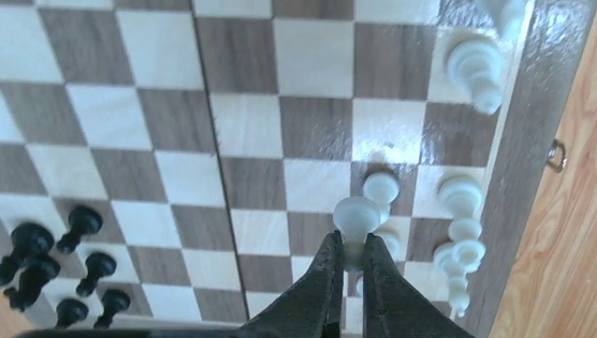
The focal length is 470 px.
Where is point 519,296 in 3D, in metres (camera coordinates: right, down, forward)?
(0.139, 0.080, 0.274)

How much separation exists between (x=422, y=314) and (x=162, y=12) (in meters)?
0.15

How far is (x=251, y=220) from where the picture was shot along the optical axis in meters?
0.23

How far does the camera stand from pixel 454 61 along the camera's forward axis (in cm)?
16.5

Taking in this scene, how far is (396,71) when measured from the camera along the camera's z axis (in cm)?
17.7

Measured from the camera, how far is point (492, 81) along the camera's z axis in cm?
15.8

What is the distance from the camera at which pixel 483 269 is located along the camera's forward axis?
9.06 inches

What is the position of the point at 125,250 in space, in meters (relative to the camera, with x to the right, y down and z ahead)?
(-0.091, 0.044, 0.259)

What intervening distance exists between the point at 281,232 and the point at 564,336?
21.3cm

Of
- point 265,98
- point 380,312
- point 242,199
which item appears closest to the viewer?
point 380,312

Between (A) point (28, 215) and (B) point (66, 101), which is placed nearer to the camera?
(B) point (66, 101)

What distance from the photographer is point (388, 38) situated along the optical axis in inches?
6.70

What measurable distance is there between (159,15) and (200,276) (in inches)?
5.60

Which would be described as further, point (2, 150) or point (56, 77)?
point (2, 150)

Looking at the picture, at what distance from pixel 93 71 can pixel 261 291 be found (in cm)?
14.0

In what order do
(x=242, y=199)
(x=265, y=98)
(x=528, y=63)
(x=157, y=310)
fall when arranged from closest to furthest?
(x=528, y=63)
(x=265, y=98)
(x=242, y=199)
(x=157, y=310)

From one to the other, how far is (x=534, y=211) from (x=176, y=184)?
0.18 m

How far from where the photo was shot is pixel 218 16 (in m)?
0.18

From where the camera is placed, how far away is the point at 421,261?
0.23m

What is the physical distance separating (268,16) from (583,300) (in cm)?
25.3

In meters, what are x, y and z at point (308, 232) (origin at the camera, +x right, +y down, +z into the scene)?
(0.006, 0.032, 0.232)

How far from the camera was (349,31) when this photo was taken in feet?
0.56

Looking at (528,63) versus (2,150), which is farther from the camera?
(2,150)
